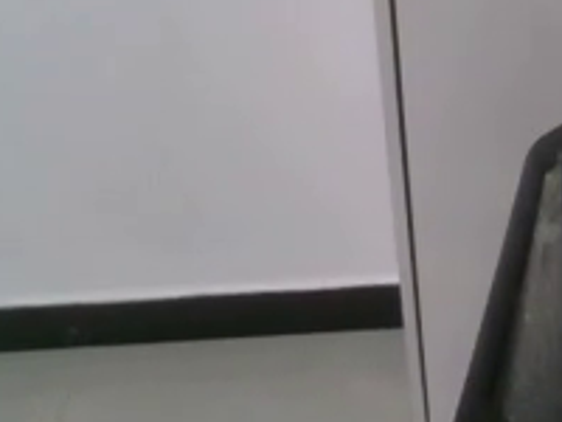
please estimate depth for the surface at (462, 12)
43.8 centimetres

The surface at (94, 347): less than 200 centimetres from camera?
yes

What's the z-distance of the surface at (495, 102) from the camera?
47.3 centimetres

